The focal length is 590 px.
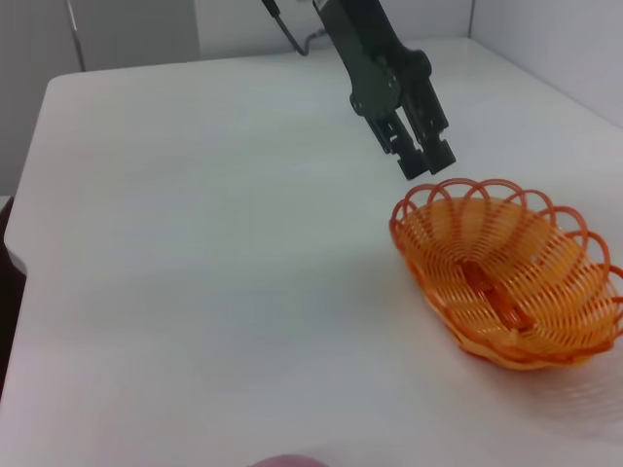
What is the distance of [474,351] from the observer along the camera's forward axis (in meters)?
0.338

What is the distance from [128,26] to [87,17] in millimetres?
71

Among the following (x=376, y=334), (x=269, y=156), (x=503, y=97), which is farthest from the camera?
(x=503, y=97)

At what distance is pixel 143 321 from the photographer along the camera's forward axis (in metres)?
0.378

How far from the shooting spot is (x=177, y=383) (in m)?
0.334

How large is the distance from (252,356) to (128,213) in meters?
0.201

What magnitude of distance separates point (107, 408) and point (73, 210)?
0.735 feet

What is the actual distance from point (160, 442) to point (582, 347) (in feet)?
0.751

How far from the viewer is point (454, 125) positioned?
611 millimetres

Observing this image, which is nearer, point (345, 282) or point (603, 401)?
point (603, 401)

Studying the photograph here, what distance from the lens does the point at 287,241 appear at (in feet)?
1.463

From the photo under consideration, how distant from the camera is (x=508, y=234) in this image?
407 mm

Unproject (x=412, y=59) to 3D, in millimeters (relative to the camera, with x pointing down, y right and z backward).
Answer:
(-98, 53, -332)

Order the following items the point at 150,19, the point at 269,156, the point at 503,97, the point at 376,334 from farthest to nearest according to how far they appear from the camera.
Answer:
the point at 150,19 > the point at 503,97 > the point at 269,156 > the point at 376,334

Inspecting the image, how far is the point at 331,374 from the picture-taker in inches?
13.25

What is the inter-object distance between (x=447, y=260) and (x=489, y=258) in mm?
28

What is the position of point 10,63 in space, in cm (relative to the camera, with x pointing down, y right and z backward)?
(-30.8, -55.3, -106.8)

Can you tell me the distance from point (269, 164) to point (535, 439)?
340 mm

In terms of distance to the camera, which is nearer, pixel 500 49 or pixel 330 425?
pixel 330 425

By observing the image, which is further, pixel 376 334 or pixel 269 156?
pixel 269 156

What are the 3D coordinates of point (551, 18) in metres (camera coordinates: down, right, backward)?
(-0.248, 0.267, -0.682)

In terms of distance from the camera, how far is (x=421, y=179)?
51.9 cm

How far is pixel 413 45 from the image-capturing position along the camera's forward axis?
843 mm
